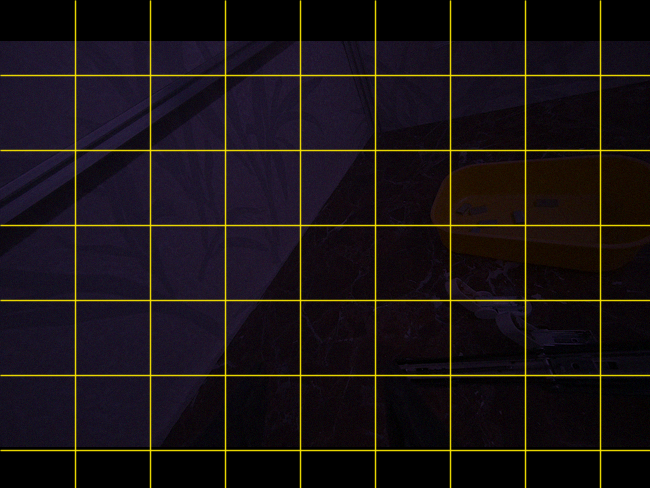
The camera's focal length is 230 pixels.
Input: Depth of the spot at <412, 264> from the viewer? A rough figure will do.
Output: ~43 cm
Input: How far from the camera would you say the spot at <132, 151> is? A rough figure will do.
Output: ~38 cm
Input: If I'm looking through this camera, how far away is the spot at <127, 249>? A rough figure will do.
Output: ~39 cm
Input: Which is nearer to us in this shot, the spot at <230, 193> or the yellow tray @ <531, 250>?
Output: the yellow tray @ <531, 250>
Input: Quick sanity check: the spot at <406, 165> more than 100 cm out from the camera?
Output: no
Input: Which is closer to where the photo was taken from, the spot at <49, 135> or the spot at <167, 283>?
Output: the spot at <49, 135>
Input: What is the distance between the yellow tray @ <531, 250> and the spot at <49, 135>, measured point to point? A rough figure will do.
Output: ~68 cm
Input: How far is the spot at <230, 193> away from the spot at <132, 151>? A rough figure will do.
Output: ~18 cm
